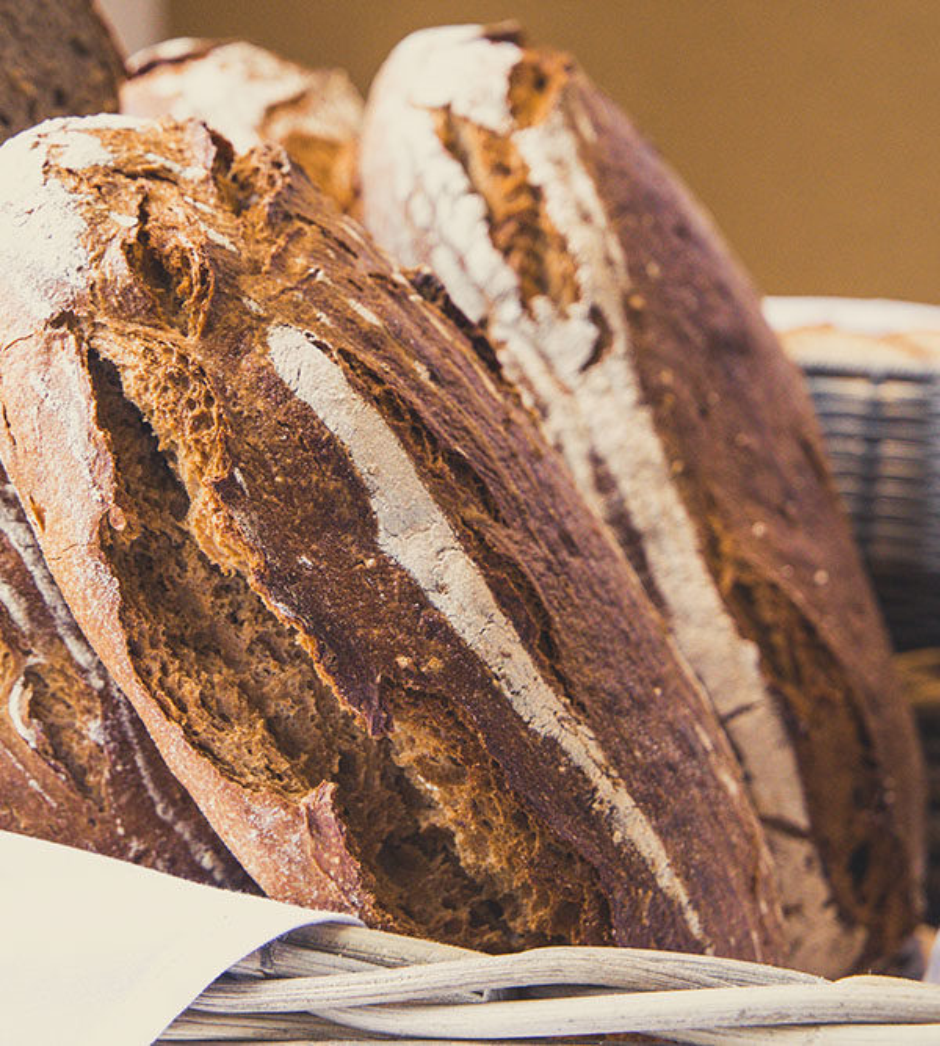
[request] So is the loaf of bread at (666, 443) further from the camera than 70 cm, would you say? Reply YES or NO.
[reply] NO
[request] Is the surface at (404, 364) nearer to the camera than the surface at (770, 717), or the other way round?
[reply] the surface at (404, 364)
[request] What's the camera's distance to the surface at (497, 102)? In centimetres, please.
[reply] 45.1 cm
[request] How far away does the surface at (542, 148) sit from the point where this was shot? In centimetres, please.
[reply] 44.4 cm
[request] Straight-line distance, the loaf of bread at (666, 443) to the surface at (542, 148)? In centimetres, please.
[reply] 8.3 cm
